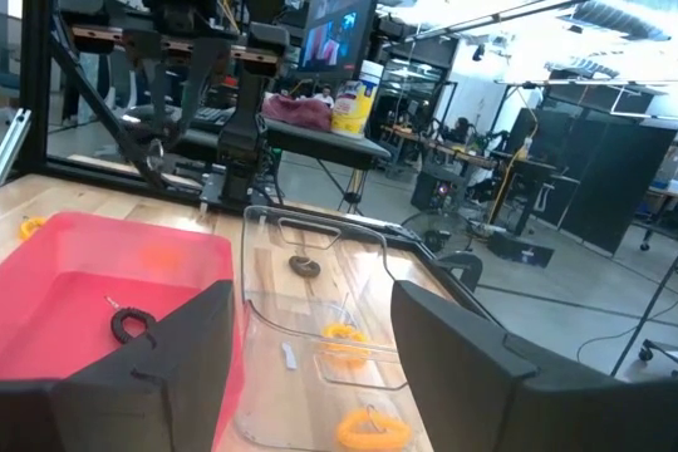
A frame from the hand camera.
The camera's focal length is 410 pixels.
Getting the TCP in line with the red tray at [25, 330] takes 230 millimetres to the left and 149 millimetres down.
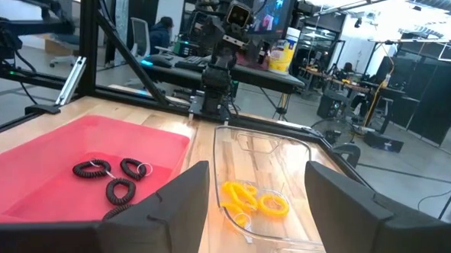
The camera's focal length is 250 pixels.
Getting the TCP in line with the red tray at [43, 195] takes 262 millimetres to the left and 136 millimetres down.
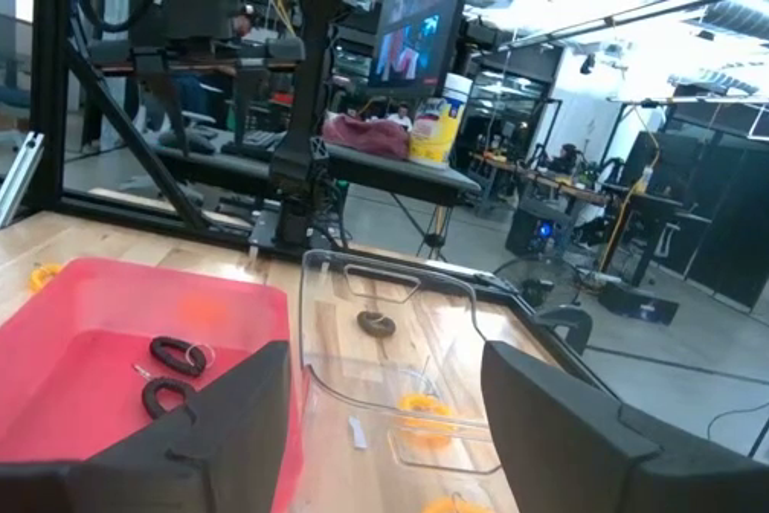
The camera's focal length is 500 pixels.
Getting the TCP in line with the orange spring keychain at [420, 403] takes 56 millimetres to the right and 214 millimetres down.
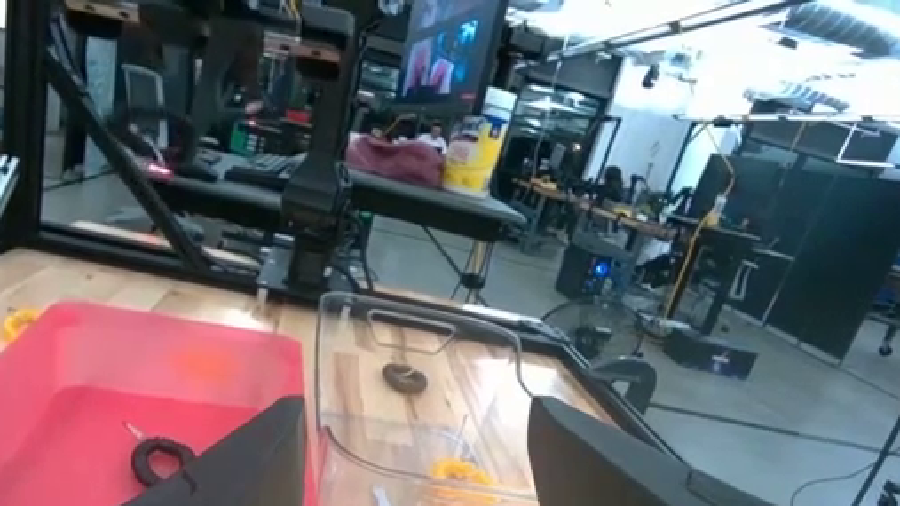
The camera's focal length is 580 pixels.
Getting the TCP in line with the orange spring keychain at [450, 469] takes 50 millimetres to the right and 213 millimetres down.
